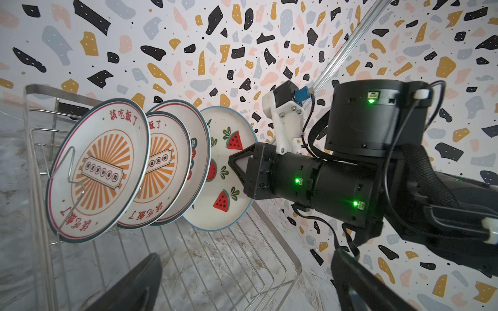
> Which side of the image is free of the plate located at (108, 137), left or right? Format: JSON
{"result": "right"}
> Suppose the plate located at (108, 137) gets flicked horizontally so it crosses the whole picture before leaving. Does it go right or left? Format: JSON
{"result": "right"}
